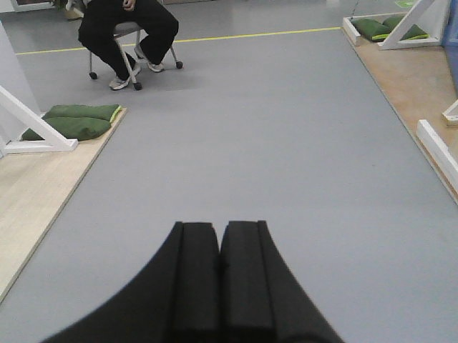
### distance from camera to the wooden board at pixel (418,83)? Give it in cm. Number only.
209.5

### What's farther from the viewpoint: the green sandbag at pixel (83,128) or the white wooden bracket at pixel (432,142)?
green sandbag

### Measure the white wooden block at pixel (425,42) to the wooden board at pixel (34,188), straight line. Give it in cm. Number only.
264.7

